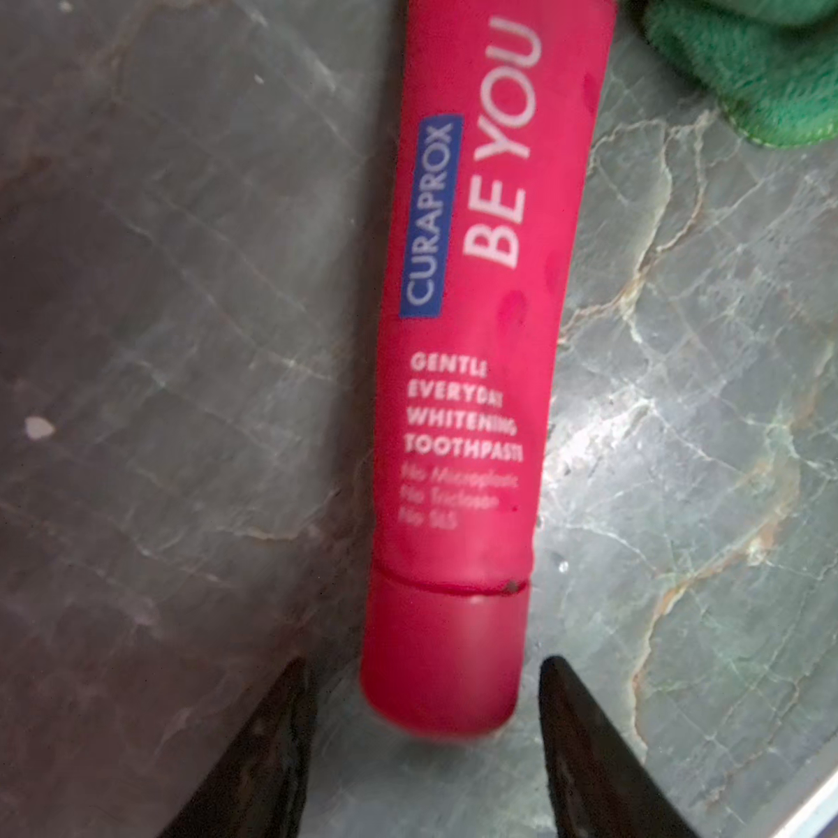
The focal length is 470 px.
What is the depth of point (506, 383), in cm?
8.0
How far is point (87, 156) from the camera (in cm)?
8.6
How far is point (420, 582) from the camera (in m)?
0.079
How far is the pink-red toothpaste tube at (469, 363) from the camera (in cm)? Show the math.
Real size ≈ 3.1 cm
Edge pixels: (378, 355), (552, 371)
Size in pixels = √((552 − 378)² + (371 − 355)²) = 175 px
Distance from the camera = focal length × real size / size in pixels = 470 × 3.1 / 175 = 8.3 cm
